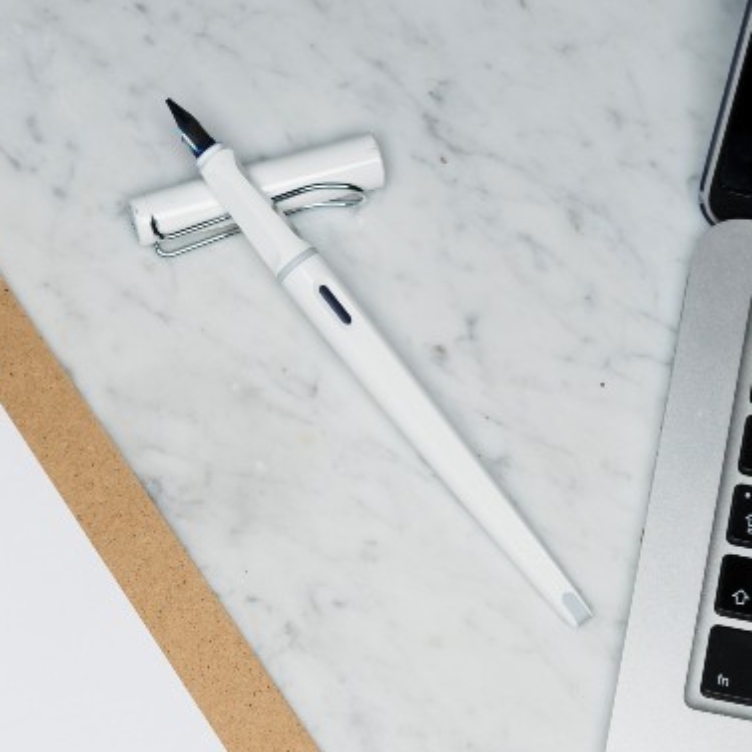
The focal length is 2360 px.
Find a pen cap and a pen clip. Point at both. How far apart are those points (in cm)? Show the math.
Pen cap: at (266, 180), depth ≈ 58.7 cm
Pen clip: at (280, 202), depth ≈ 59.0 cm
Offset in the image plane ≈ 0.6 cm
Depth offset = 59.0 - 58.7 = 0.3 cm
Distance = √(offset in the image plane² + depth offset²) = √(0.6² + 0.3²) = 0.7 cm
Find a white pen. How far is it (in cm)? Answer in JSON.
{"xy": [377, 366], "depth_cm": 58.0}
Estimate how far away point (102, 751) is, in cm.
56.9
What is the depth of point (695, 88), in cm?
60.0
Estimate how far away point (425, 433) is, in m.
0.579
